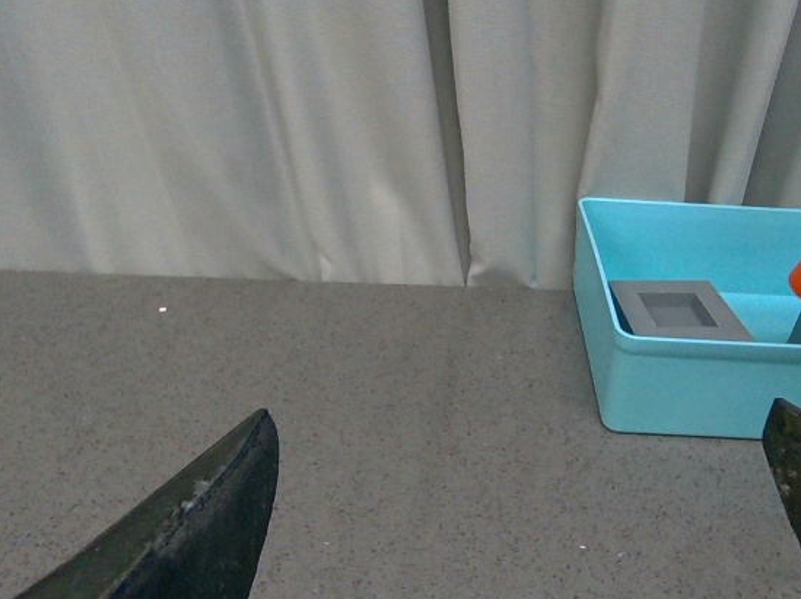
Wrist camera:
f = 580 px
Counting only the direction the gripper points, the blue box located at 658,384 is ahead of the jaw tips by 27.0 cm.
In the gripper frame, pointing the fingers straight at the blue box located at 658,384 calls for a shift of 13.9 cm right and 19.3 cm down.
